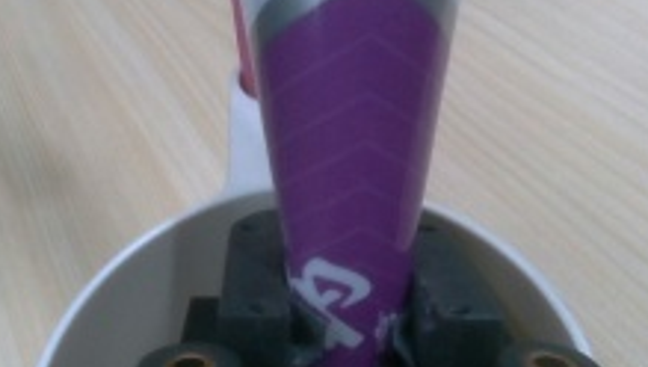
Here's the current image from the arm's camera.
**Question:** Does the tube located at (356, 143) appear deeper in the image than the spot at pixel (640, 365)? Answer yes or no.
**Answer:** no

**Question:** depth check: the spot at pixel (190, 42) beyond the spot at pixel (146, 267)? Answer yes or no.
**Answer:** yes

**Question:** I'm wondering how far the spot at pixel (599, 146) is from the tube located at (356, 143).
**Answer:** 8.5 inches

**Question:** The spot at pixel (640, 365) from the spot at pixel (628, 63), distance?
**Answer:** 6.0 inches

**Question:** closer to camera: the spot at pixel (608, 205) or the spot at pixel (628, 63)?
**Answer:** the spot at pixel (608, 205)

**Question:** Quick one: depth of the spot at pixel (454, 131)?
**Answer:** 10.5 inches

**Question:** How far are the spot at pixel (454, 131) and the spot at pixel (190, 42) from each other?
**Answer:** 5.5 inches

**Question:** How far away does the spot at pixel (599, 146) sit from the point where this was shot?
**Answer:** 10.2 inches

